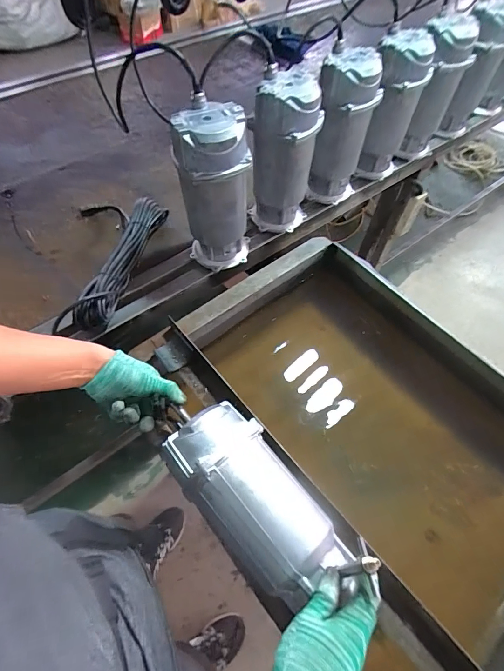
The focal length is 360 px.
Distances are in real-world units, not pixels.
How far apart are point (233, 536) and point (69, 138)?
1.157m

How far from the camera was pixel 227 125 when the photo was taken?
1.872 ft

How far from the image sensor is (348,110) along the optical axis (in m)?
0.730

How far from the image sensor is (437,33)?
2.637ft

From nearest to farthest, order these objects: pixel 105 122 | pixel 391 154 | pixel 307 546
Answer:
pixel 307 546, pixel 391 154, pixel 105 122

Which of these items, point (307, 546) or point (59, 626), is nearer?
point (59, 626)

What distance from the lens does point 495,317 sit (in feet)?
5.903

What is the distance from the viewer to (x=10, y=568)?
0.271 metres

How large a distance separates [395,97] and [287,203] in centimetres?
32.1

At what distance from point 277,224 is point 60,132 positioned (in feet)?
2.435

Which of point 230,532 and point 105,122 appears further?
point 105,122

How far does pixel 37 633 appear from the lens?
25.2cm

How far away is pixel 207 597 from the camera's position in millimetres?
1158

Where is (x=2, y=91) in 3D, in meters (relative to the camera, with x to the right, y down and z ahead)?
(-0.837, -0.818, 1.202)

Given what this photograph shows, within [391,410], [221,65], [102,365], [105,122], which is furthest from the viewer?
[221,65]

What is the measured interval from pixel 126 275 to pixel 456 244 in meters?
1.883

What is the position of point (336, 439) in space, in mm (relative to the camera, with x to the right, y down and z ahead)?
(191, 236, 817)

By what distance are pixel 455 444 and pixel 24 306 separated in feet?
3.221

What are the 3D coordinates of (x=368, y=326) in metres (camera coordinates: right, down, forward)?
(0.277, -0.021, 0.857)

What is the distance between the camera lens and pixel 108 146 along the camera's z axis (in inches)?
42.13

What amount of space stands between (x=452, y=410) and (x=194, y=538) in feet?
3.120

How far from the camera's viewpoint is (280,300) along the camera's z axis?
0.902m

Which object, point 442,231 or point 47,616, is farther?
point 442,231
